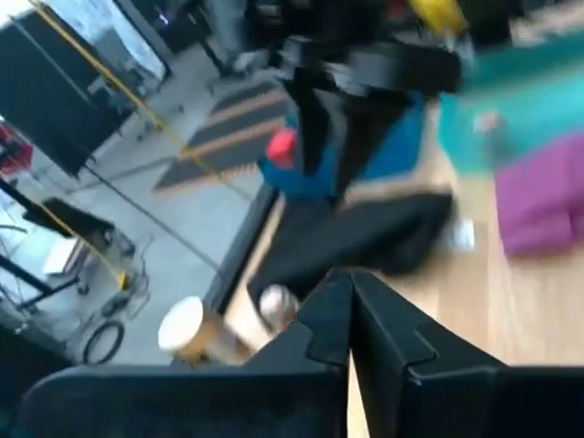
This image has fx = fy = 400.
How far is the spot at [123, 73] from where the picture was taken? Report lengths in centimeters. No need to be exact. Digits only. 503
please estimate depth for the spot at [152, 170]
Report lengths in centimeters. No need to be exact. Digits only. 392
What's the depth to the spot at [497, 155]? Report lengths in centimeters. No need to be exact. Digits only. 46
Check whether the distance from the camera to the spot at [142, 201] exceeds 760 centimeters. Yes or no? no
